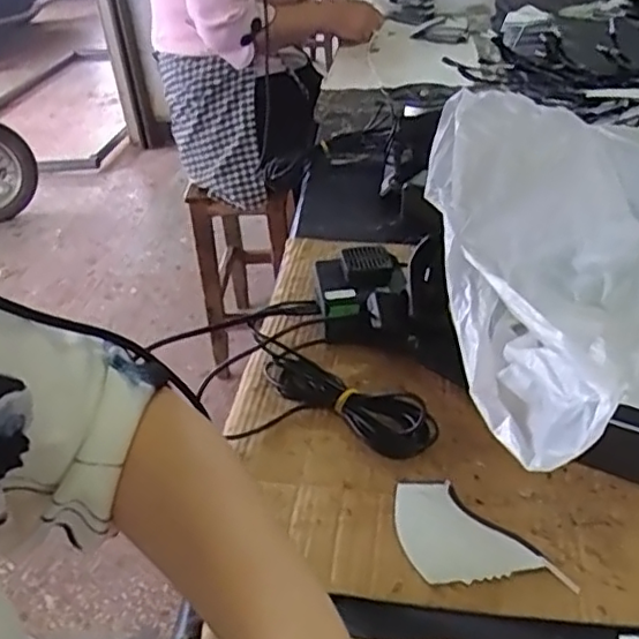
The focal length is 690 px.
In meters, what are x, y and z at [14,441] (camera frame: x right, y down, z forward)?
(-0.137, 0.055, 0.307)

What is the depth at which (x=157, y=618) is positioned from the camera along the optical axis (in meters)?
1.178

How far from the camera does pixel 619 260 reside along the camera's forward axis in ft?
1.482

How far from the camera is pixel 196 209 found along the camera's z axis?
141.1 centimetres

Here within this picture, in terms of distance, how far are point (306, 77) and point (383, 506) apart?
110.3 centimetres

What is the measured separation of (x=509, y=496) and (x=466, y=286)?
147 millimetres

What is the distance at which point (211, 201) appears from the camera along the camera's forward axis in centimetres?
139.9

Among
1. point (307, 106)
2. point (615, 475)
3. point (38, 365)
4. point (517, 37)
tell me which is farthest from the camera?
point (307, 106)

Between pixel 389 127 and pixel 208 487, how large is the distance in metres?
0.653

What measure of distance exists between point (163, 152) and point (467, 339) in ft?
8.476

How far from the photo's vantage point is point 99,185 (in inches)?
101.73

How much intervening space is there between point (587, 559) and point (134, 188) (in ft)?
8.136

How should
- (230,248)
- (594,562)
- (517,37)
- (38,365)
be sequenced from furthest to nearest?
(230,248)
(517,37)
(594,562)
(38,365)

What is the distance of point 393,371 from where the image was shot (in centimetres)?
56.5

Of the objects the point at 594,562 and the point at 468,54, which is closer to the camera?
the point at 594,562

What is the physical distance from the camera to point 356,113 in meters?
1.018

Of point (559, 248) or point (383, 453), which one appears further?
point (383, 453)

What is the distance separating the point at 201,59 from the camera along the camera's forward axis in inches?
51.20

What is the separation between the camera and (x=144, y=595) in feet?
3.957

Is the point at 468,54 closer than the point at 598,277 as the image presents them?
No

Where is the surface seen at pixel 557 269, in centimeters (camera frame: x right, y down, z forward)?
(14.4, -3.0, 41.4)

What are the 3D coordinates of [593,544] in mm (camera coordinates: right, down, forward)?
(169, 139, 422)

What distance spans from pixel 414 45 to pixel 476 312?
0.965 metres
